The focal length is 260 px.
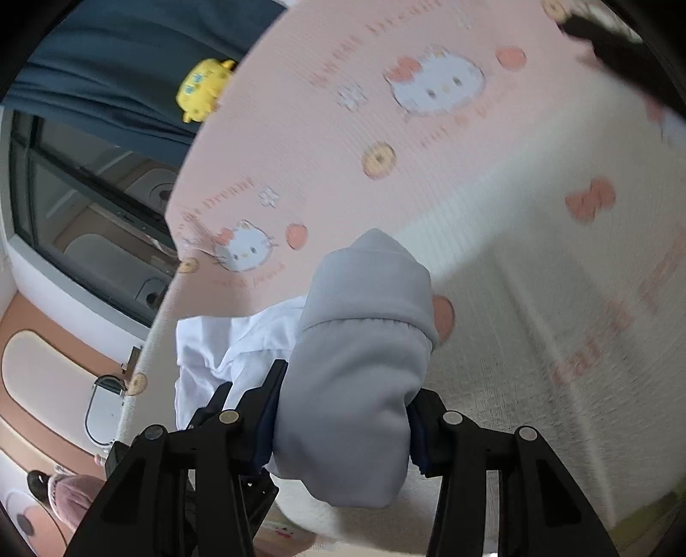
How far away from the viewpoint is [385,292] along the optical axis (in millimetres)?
100

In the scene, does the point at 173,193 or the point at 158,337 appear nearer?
the point at 158,337

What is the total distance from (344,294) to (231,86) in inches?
22.12

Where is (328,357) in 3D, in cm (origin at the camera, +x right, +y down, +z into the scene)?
(-0.5, 2.3, 8.9)

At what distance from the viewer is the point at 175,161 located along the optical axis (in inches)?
21.54

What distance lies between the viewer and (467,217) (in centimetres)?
24.6

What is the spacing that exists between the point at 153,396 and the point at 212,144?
544 mm

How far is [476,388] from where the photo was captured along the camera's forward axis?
6.43 inches

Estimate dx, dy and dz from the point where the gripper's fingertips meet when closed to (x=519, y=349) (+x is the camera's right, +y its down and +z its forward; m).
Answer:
(0.121, 0.004, 0.022)

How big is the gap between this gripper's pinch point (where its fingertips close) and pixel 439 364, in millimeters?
106

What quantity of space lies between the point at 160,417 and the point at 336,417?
19.24 inches

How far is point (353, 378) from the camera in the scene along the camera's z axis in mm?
85

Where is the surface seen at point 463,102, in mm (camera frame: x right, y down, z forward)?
(179, -281, 289)

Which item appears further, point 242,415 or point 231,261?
point 231,261

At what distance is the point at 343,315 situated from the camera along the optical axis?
96 mm

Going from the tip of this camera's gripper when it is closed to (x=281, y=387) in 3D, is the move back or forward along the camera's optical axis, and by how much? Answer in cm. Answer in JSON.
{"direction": "back", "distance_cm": 3.6}

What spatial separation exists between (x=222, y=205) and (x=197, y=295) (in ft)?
0.71

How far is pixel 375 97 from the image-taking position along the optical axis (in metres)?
0.34

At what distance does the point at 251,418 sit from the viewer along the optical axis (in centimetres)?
7.6

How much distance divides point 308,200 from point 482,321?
0.40 metres

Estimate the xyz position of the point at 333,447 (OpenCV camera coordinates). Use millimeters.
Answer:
(-3, 51, 75)

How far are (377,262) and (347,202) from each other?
352 millimetres

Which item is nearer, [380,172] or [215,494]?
[215,494]

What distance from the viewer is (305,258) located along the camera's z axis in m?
0.51

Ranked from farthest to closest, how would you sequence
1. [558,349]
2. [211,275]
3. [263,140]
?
[211,275] → [263,140] → [558,349]

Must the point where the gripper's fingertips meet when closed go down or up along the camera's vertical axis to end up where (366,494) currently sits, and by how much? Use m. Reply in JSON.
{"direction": "down", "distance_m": 0.033}

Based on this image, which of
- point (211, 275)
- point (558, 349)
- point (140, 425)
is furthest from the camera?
point (211, 275)
